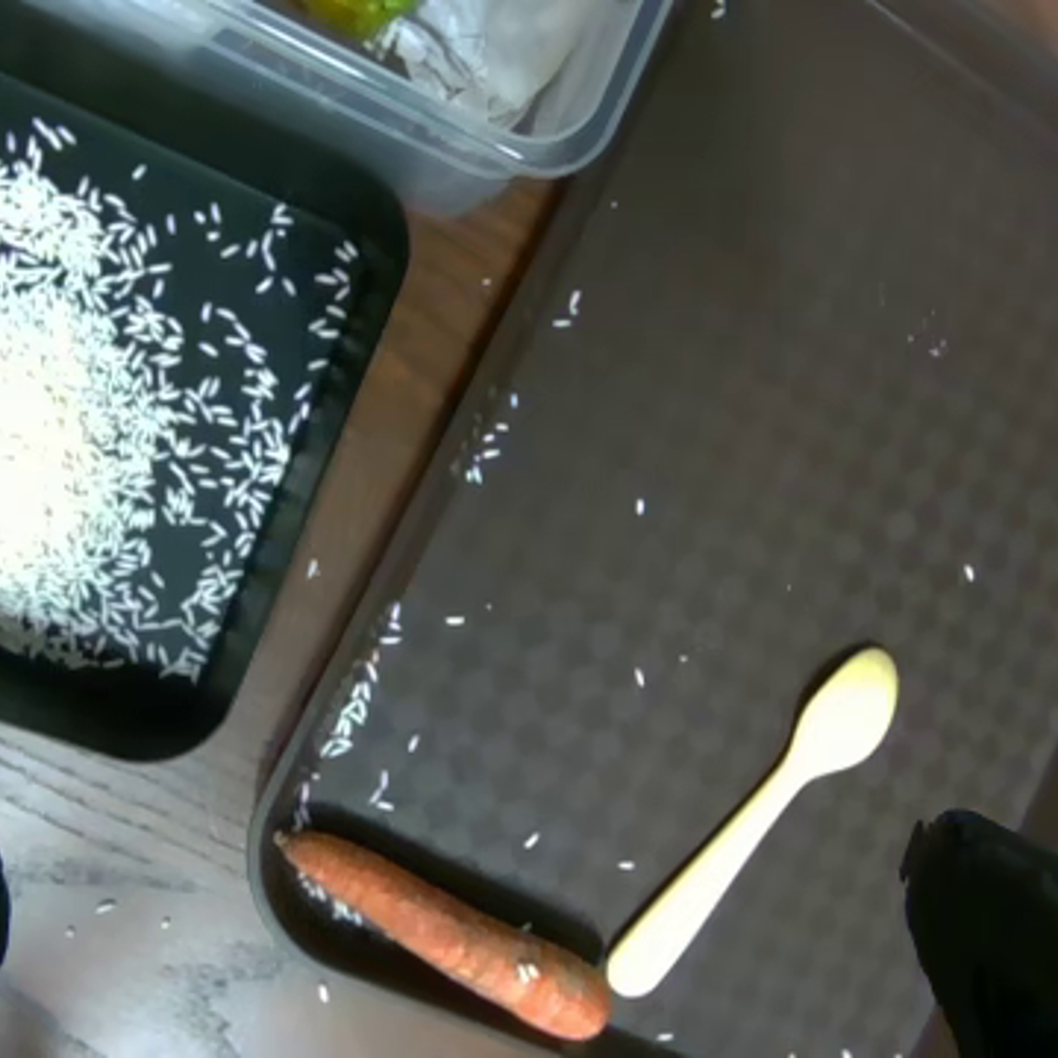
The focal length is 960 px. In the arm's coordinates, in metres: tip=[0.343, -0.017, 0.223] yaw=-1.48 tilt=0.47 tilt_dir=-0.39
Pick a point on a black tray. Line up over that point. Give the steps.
Black tray: pixel (915, 277)
Spot straight below the gripper: (284, 601)
Gap right in the image ≈ 0.235 m
Gap up in the image ≈ 0.122 m
Image right, in the arm's axes = (cos(yaw), sin(yaw)) = (cos(-1.48), sin(-1.48)) = (0.091, -0.996)
Image up, in the arm's axes = (-sin(yaw), cos(yaw)) = (0.996, 0.091)
Move = gap right × image right + gap up × image up = 0.235 × (0.091, -0.996) + 0.122 × (0.996, 0.091) = (0.143, -0.223) m
New position = tip + move = (0.343, -0.017) + (0.143, -0.223) = (0.486, -0.240) m
Distance to move = √(0.143² + (-0.223)²) = 0.265 m
Lined up before the move (within 0.02 m)? 0.265 ≥ 0.02, so no
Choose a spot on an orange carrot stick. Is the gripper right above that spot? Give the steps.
Orange carrot stick: pixel (521, 971)
Spot straight below the gripper: (284, 601)
Gap right in the image ≈ 0.079 m
Gap up in the image ≈ -0.126 m
Image right, in the arm's axes = (cos(yaw), sin(yaw)) = (cos(-1.48), sin(-1.48)) = (0.091, -0.996)
Image up, in the arm's axes = (-sin(yaw), cos(yaw)) = (0.996, 0.091)
Move = gap right × image right + gap up × image up = 0.079 × (0.091, -0.996) + (-0.126) × (0.996, 0.091) = (-0.118, -0.090) m
New position = tip + move = (0.343, -0.017) + (-0.118, -0.090) = (0.225, -0.107) m
Distance to move = √((-0.118)² + (-0.090)²) = 0.148 m
Lined up (within 0.02 m)? 0.148 ≥ 0.02, so no
